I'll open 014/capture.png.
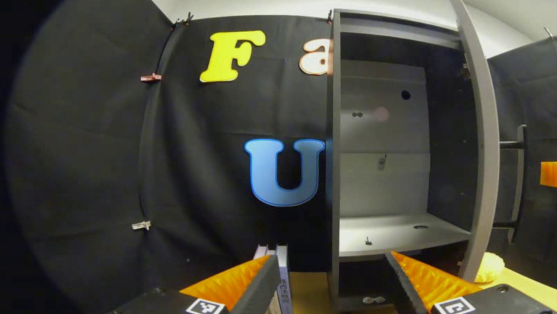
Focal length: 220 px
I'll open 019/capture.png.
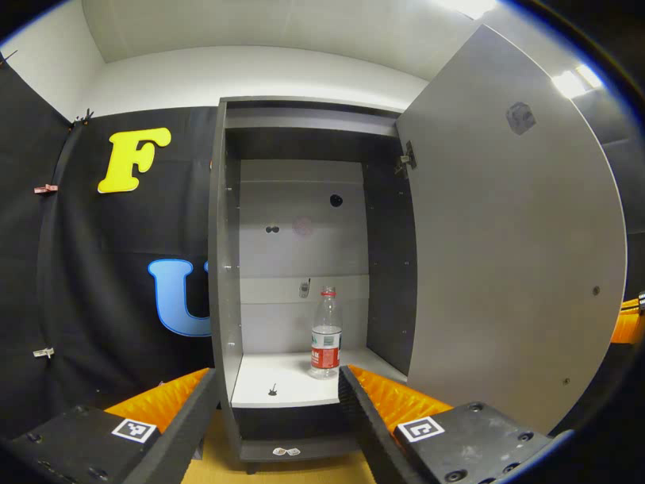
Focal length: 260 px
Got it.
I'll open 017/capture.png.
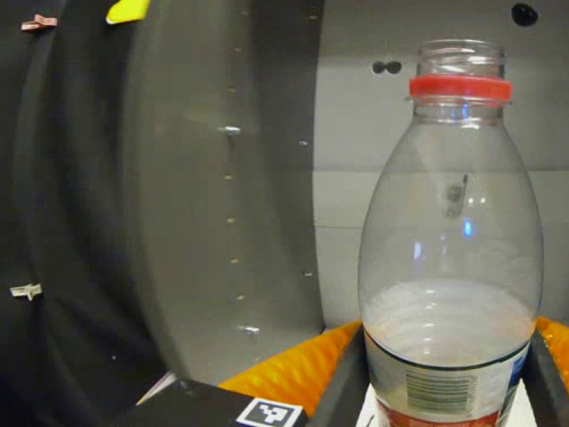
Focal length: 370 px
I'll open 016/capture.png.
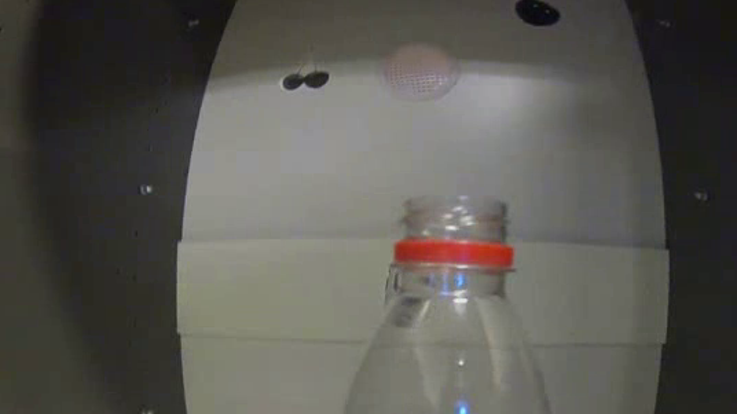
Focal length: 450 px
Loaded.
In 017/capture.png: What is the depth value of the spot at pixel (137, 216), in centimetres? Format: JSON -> {"estimate_cm": 18}
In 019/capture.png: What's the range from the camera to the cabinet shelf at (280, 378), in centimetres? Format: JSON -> {"estimate_cm": 49}
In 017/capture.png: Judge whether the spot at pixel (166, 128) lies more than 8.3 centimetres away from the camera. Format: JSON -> {"estimate": true}
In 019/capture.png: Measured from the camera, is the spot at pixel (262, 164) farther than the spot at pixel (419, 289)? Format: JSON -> {"estimate": true}
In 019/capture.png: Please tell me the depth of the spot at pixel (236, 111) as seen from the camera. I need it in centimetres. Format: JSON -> {"estimate_cm": 42}
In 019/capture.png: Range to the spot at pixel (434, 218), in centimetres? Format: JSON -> {"estimate_cm": 41}
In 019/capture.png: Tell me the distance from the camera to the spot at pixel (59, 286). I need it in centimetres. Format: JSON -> {"estimate_cm": 54}
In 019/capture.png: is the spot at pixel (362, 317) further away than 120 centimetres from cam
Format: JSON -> {"estimate": false}
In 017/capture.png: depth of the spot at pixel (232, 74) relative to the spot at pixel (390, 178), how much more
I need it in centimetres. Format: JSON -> {"estimate_cm": 14}
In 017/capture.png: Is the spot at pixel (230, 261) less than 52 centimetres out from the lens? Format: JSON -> {"estimate": true}
